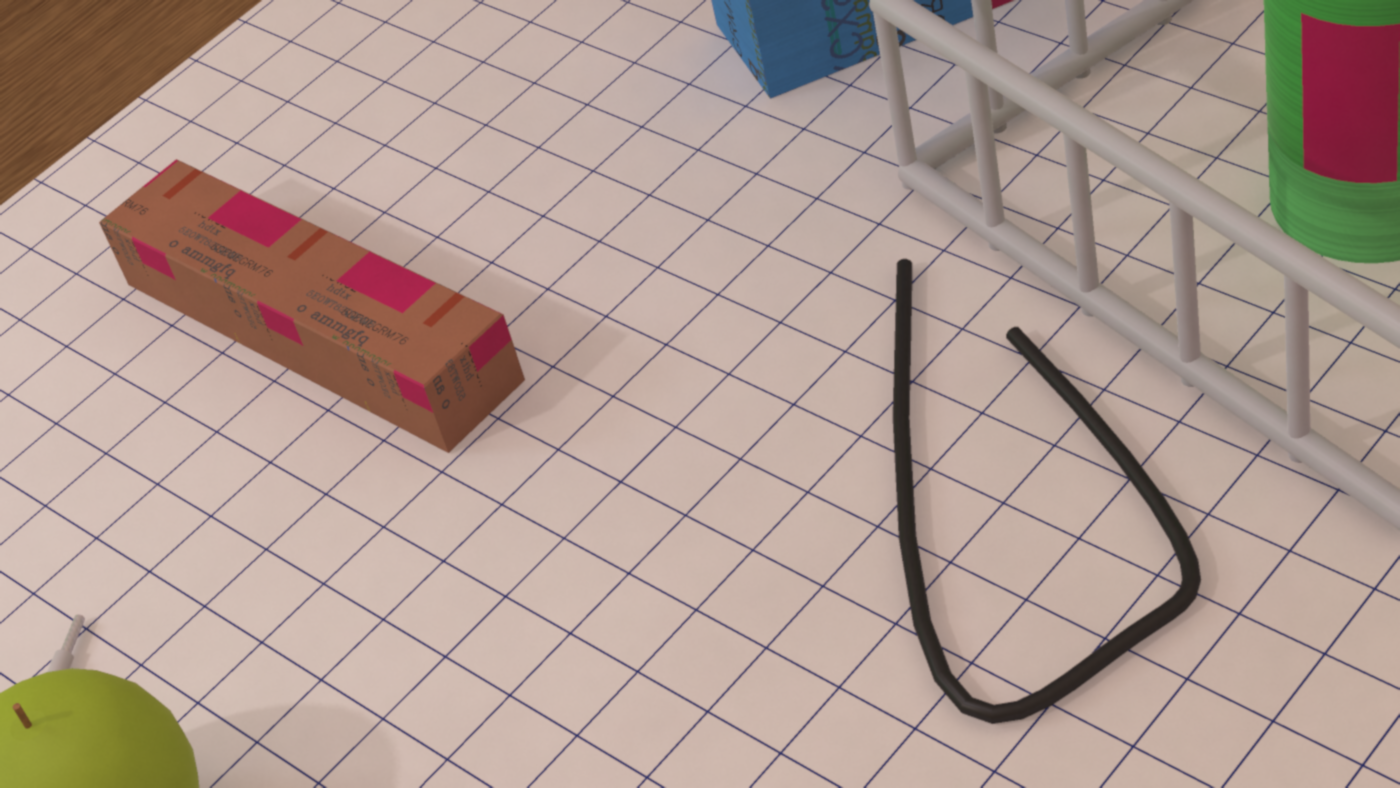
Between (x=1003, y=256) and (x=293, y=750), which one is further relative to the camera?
(x=1003, y=256)

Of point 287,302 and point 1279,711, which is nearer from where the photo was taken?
point 1279,711

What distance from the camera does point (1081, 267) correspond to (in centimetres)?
92.7

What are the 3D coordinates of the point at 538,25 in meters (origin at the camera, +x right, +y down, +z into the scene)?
(-0.073, -0.166, 1.135)

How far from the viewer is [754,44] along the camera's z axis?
1.054m

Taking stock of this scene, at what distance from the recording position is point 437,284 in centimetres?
96.7

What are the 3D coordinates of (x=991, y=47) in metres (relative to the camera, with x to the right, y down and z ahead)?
(0.115, -0.137, 0.996)

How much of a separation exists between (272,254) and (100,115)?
1.541 metres

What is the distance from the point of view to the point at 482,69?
44.10 inches

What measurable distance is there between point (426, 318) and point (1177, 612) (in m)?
0.305

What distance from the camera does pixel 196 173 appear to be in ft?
3.423

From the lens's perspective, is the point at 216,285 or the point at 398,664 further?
the point at 216,285

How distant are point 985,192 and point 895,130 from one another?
54 millimetres

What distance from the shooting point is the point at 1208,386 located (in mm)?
895

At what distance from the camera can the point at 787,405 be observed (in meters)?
0.941

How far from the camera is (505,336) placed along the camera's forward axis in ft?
3.135

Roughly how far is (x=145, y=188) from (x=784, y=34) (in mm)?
273
